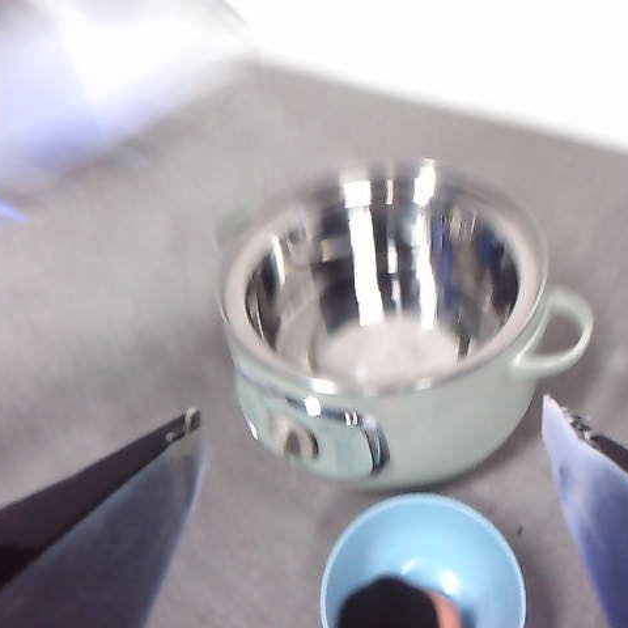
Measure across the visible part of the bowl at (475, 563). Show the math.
True size ≈ 11.7 cm
Opposite edges: (327, 560), (517, 560)
Size in pixels = 517 − 327 = 190 px
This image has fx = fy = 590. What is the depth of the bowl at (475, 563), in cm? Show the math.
Depth = focal length × true size ÷ size in pixels = 590 × 11.7 ÷ 190 = 36.3 cm
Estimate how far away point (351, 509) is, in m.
0.443
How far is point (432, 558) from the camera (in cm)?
39.8
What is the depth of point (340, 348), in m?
0.512
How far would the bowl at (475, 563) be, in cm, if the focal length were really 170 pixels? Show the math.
Depth = focal length × true size ÷ size in pixels = 170 × 11.7 ÷ 190 = 10.5 cm
